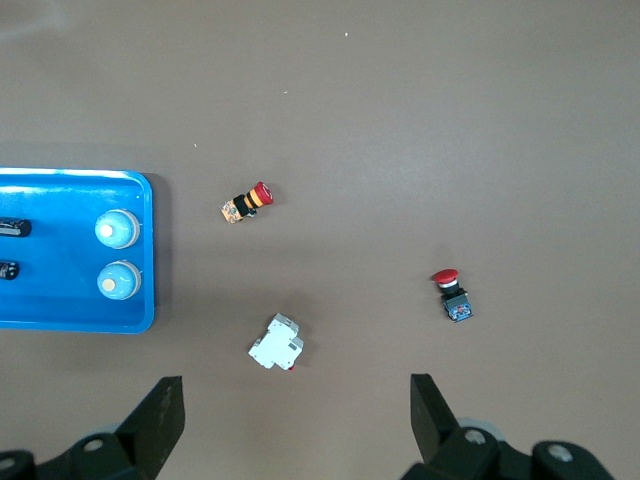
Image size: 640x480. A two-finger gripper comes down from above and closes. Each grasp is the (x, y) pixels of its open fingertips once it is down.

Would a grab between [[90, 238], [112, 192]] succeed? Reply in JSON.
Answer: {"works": false, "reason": "slips"}

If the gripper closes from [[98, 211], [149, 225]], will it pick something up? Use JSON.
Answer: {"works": false, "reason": "blocked"}

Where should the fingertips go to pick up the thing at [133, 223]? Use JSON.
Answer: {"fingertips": [[117, 203], [126, 252]]}

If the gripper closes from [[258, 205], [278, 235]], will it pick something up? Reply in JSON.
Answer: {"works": false, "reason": "finger_hits_object"}

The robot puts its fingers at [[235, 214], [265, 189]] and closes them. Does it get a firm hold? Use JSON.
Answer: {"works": false, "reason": "too_narrow"}

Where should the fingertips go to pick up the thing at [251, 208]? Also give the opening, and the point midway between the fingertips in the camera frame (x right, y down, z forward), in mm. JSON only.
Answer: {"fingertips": [[240, 188], [258, 219]], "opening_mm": 57, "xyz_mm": [-116, -60, 619]}

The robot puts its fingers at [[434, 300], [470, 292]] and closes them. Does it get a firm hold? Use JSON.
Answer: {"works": true}

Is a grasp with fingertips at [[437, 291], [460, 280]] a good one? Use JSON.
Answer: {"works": true}

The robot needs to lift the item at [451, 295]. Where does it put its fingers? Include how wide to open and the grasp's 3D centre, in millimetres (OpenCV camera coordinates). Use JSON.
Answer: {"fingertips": [[434, 299], [468, 287]], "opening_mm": 57, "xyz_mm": [207, 84, 621]}

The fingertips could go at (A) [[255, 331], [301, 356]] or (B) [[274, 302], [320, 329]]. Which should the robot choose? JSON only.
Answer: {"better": "A", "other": "slips"}

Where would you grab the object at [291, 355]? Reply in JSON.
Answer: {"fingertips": [[261, 327], [302, 356]]}

